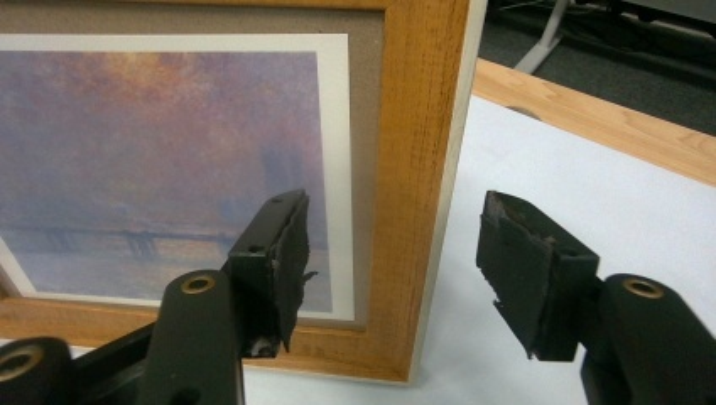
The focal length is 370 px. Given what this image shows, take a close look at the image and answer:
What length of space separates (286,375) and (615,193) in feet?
0.853

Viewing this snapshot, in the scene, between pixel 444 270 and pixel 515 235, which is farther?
pixel 444 270

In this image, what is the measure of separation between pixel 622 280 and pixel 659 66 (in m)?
1.788

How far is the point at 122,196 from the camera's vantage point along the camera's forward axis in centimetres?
12.3

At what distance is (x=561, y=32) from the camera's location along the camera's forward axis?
4.768 ft

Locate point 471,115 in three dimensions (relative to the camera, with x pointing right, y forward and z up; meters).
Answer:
(0.103, 0.325, 0.078)

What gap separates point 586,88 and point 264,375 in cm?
149.4

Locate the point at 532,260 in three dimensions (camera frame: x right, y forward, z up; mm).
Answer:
(37, 76, -12)

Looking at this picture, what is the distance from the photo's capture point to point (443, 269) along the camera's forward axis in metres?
0.235

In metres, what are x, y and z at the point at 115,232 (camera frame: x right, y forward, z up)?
(-0.089, 0.135, -0.011)

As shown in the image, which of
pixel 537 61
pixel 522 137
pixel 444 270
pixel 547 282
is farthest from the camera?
pixel 537 61

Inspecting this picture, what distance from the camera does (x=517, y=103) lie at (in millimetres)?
362

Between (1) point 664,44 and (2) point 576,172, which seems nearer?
(2) point 576,172

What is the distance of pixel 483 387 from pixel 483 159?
0.170 m

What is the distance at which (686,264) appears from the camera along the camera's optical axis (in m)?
0.232

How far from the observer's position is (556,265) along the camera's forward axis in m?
0.070

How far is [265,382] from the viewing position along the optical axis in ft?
0.640

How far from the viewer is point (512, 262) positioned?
0.083 m

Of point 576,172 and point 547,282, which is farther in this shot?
point 576,172

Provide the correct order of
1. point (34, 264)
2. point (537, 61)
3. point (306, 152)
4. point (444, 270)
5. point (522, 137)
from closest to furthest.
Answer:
point (306, 152)
point (34, 264)
point (444, 270)
point (522, 137)
point (537, 61)

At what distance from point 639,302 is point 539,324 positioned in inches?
0.72

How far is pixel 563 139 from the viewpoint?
304 mm

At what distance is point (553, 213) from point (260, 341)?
0.802ft
